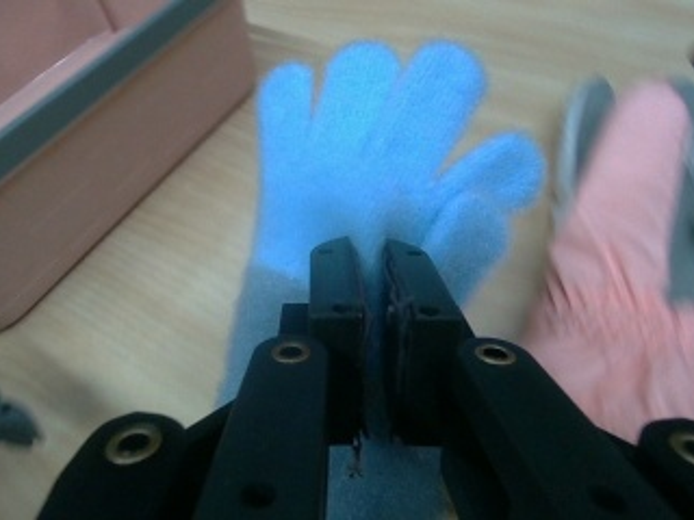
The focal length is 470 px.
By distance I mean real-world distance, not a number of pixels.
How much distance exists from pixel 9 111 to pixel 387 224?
1.171ft

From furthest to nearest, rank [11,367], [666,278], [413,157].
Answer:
[11,367] > [666,278] > [413,157]

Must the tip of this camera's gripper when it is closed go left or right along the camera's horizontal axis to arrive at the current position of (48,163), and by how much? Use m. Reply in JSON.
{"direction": "left", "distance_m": 0.140}

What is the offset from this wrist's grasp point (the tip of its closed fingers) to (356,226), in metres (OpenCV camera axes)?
(0.001, -0.015, 0.007)

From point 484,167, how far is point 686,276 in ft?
0.36

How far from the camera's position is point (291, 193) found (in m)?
0.14

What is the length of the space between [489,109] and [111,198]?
0.23m

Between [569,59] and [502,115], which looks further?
[569,59]

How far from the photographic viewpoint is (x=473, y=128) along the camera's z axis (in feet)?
0.95

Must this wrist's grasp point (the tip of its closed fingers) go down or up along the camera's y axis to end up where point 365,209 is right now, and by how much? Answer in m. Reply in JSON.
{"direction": "up", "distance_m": 0.019}

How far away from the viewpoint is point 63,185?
8.74 inches

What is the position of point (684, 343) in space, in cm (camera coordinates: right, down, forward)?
(11.5, 2.9, 16.8)

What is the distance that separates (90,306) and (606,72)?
341 mm

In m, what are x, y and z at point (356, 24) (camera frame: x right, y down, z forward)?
(0.007, -0.182, 0.363)

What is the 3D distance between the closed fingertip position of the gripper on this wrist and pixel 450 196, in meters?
0.04

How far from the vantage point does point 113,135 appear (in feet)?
0.77

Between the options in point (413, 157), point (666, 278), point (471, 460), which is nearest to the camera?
point (471, 460)

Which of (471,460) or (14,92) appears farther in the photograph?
(14,92)

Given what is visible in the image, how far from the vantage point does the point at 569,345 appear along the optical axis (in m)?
0.17

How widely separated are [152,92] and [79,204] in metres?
0.07

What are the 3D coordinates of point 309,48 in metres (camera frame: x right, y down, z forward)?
(-0.029, -0.159, 0.352)

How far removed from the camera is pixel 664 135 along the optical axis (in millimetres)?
203

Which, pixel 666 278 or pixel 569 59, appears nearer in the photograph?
pixel 666 278

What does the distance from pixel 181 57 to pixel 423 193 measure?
0.636ft

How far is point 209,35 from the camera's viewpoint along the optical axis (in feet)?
0.86

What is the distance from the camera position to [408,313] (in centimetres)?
7.9

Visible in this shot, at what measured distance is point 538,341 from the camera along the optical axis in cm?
17.4
